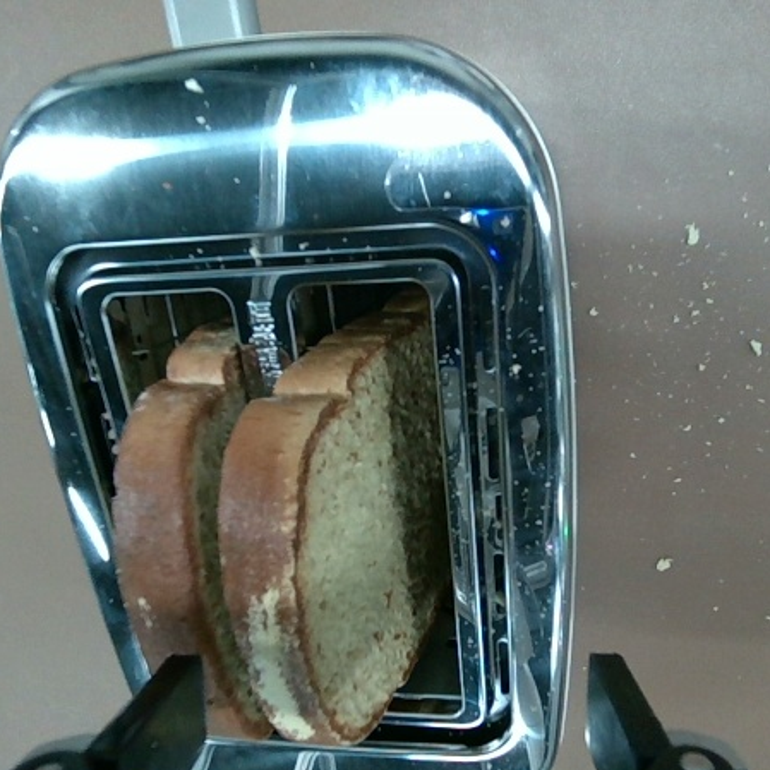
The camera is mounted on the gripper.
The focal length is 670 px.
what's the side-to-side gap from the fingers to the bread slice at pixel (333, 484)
1.4 cm to the left
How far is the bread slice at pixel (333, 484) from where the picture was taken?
~15.6 cm
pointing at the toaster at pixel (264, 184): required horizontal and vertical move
3.0 cm to the left; 11.7 cm up
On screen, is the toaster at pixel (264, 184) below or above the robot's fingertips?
above
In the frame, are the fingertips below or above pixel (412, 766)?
above
